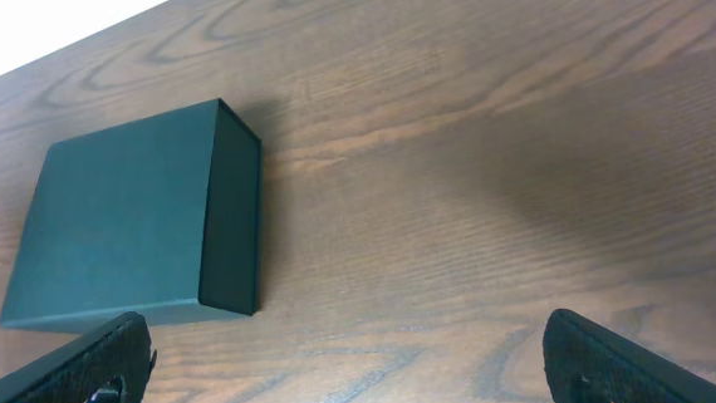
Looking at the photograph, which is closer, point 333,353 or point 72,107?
point 333,353

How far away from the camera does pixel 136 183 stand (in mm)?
340

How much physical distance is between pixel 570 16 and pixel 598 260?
0.229m

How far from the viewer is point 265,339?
1.152 ft

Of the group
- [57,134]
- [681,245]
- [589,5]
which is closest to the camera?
[681,245]

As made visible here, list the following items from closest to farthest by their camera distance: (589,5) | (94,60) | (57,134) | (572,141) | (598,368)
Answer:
(598,368) < (572,141) < (589,5) < (57,134) < (94,60)

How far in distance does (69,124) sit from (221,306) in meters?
0.413

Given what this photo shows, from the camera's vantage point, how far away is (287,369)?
1.104ft

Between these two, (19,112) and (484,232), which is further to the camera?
(19,112)

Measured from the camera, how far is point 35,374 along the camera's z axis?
0.213ft

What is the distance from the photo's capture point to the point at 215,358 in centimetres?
35.8

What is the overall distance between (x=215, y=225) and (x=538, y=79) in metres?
0.306

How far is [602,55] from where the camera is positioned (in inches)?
14.09

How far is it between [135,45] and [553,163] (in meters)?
0.559

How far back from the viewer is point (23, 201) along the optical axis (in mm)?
506

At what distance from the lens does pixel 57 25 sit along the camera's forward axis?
598mm

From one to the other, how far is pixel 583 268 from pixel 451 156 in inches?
5.30

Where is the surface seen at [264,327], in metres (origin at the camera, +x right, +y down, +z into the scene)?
(-0.082, 0.110, 0.356)

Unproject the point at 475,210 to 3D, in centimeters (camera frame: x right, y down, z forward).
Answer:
(9.6, 0.7, 34.1)

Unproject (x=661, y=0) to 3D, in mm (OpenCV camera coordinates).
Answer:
(264, -176, 361)

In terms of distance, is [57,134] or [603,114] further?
[57,134]

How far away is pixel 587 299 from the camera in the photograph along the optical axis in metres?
0.295

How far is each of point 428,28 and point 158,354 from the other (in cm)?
41.8
